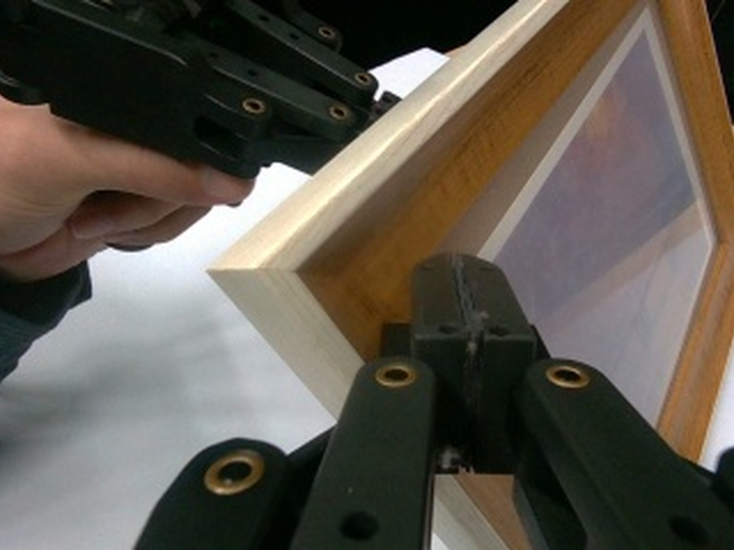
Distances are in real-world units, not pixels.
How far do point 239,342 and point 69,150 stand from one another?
0.637 ft

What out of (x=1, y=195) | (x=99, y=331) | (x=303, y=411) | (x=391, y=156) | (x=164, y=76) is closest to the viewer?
(x=391, y=156)

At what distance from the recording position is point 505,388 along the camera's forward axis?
0.247 ft

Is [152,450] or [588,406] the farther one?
[152,450]

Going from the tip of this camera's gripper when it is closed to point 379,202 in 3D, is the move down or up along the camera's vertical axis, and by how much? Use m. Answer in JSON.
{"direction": "up", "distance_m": 0.022}

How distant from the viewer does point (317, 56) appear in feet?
0.467

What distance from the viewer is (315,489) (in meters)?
0.053

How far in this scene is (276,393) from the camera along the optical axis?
290 millimetres

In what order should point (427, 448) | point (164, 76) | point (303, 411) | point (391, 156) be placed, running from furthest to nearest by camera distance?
point (303, 411) > point (164, 76) > point (391, 156) > point (427, 448)

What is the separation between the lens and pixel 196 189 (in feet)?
0.481

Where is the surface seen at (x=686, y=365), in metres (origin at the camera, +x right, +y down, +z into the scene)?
(0.159, 0.045, 0.236)

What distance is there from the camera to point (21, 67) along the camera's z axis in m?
0.124

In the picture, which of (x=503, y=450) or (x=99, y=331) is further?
(x=99, y=331)

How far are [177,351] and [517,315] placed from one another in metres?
0.290

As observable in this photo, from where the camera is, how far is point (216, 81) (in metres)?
0.121

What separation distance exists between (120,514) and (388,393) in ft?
0.822

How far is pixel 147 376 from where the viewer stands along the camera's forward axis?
1.044 ft

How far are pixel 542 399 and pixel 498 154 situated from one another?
0.089m

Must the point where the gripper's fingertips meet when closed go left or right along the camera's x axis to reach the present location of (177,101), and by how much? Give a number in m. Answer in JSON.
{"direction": "left", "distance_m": 0.062}

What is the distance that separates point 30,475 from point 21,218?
7.54 inches

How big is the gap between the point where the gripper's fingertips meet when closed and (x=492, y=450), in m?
0.039

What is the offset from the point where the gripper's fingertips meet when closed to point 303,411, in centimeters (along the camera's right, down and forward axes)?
(-5.1, 6.7, 16.5)

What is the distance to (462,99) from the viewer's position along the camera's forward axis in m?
0.108

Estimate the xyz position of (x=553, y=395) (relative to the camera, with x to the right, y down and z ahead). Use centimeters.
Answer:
(2.5, 1.6, 6.5)

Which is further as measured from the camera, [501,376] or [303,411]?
[303,411]

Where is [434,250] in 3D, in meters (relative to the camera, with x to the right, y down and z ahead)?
(0.016, -0.006, 0.114)

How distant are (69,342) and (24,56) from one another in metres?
0.279
